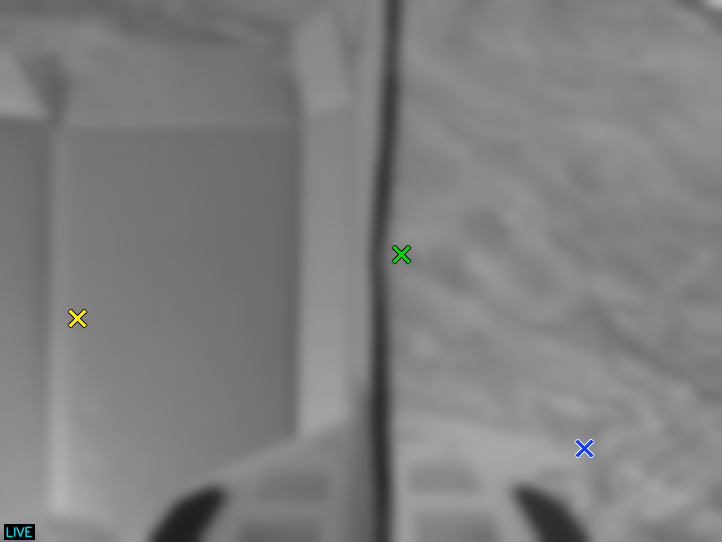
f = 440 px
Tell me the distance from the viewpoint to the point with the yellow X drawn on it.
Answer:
27.3 centimetres
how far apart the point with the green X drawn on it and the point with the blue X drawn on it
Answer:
17.7 centimetres
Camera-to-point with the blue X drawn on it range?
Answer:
28.9 centimetres
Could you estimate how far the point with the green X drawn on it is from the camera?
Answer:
29.4 centimetres
